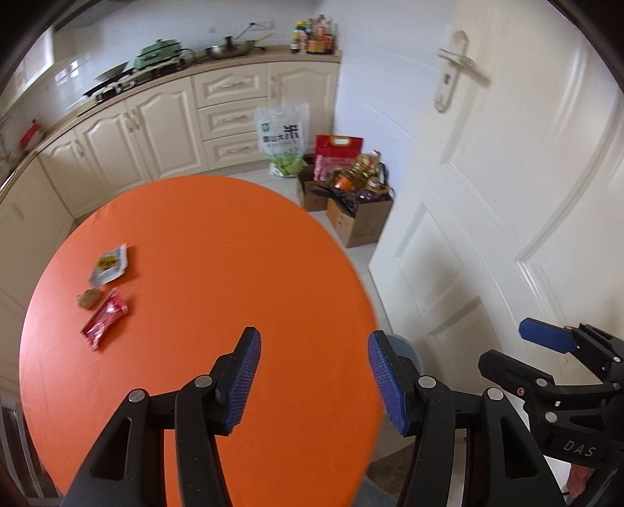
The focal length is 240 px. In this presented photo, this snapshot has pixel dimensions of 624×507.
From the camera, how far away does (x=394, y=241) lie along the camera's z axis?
846mm

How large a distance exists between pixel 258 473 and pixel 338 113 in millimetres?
1549

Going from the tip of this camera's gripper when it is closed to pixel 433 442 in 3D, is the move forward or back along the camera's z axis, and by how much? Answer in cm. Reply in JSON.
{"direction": "back", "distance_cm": 8.3}

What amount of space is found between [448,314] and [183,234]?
65.0cm

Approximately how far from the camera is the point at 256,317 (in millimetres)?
202

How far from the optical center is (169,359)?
0.567 feet

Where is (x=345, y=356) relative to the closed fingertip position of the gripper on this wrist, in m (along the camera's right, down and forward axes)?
(0.026, 0.033, 0.056)

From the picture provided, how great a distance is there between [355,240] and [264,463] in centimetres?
104.1

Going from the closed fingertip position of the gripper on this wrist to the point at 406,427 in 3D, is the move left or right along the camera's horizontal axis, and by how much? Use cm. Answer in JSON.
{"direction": "right", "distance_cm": 3.0}

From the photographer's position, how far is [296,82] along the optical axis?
1.03 m

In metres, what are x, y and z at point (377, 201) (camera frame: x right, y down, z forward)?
(0.258, -0.280, 0.940)

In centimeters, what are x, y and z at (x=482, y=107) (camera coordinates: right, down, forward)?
(34.6, -33.4, 32.2)

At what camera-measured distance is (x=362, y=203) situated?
933mm

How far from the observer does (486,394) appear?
62mm

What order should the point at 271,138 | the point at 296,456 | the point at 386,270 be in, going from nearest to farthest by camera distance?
the point at 296,456 → the point at 386,270 → the point at 271,138

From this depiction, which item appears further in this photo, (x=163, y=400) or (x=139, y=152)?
(x=139, y=152)

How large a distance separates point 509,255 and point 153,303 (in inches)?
22.52

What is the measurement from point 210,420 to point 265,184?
148.2cm

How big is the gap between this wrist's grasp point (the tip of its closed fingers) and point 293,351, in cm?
6.6

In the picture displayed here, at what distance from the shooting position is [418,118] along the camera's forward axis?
0.65 metres

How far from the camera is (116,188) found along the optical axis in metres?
1.15

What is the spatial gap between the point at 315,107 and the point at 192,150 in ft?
2.50

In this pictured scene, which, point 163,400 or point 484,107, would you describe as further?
point 484,107

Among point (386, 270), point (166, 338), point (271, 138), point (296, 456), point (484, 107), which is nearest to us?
point (296, 456)

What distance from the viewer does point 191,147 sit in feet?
3.85

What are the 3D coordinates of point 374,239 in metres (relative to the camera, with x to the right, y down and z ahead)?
(0.287, -0.150, 1.125)

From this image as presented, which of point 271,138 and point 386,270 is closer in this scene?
point 386,270
